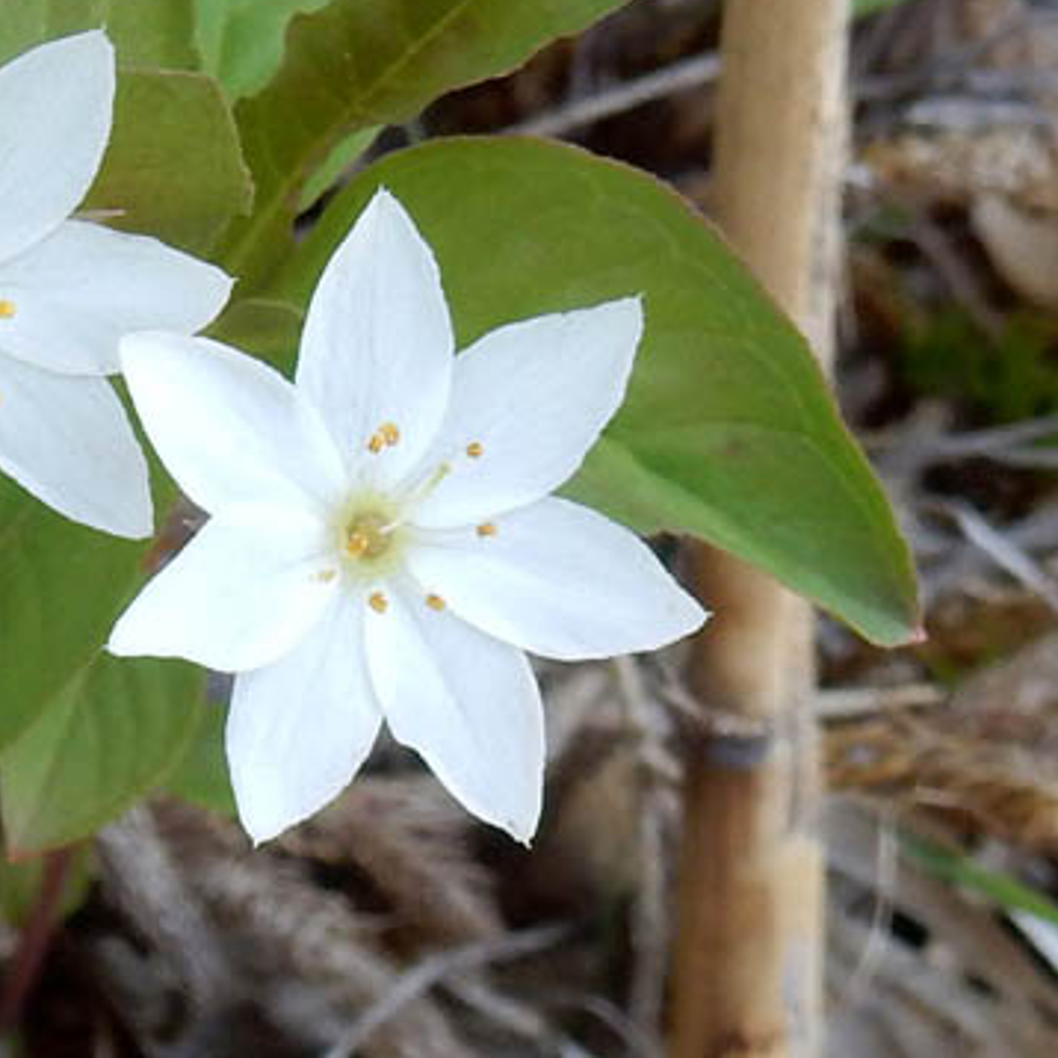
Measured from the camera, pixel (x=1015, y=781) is 0.132 metres away.
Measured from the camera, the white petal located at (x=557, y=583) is 0.098 metres away.
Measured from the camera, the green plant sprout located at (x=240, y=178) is 0.097 metres away.
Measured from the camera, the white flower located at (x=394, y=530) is 0.100 metres away.
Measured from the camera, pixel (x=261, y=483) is 0.097 metres away.
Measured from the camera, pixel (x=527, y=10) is 0.101 metres away.
